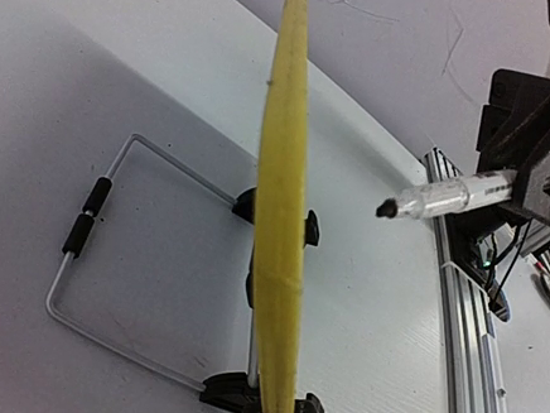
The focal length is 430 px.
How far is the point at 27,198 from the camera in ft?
0.747

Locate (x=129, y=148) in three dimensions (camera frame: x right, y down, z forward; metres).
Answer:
(-0.109, -0.043, 0.307)

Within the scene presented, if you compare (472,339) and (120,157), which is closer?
(120,157)

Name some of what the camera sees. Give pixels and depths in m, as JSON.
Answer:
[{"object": "marker", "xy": [445, 197], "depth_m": 0.105}]

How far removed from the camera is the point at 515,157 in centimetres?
13.8

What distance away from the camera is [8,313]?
0.184 meters

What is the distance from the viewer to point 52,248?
22.2 centimetres

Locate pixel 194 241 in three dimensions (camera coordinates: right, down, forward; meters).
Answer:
(-0.056, 0.025, 0.296)

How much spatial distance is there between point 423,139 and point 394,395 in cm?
53.9

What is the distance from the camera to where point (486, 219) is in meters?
0.552

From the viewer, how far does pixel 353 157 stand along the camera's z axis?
1.799 feet

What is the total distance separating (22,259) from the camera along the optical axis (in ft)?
0.675

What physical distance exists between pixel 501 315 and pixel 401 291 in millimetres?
234

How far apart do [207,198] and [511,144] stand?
237 mm

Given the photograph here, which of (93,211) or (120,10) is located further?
(120,10)

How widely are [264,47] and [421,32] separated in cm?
26.9

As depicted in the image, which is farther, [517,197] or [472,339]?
[472,339]

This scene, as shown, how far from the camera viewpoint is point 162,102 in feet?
1.196
